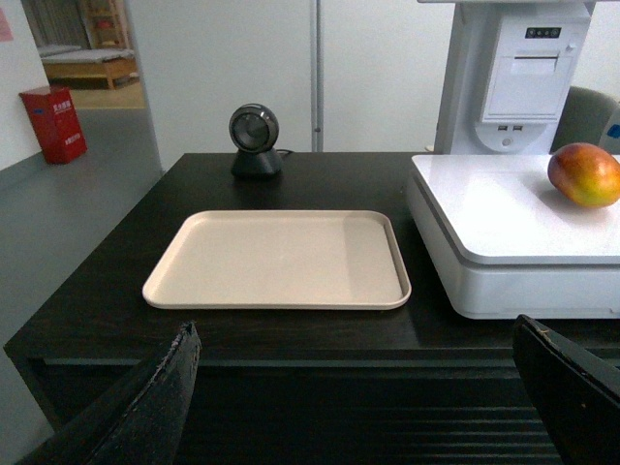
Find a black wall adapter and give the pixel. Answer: I can't see the black wall adapter here.
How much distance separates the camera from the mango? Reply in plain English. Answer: The z-distance from the camera to the mango is 41.1cm.
